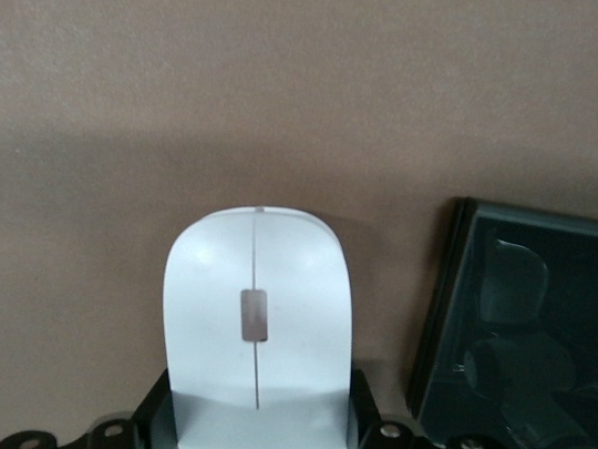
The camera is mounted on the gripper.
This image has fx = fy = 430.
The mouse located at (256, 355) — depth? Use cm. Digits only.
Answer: 13.0
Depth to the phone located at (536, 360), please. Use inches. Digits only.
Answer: 5.4
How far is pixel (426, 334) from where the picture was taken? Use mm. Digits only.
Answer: 145
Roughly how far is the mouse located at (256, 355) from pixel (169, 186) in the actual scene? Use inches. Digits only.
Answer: 2.4
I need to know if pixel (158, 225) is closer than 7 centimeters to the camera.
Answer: no
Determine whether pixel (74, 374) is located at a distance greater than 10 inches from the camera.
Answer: no
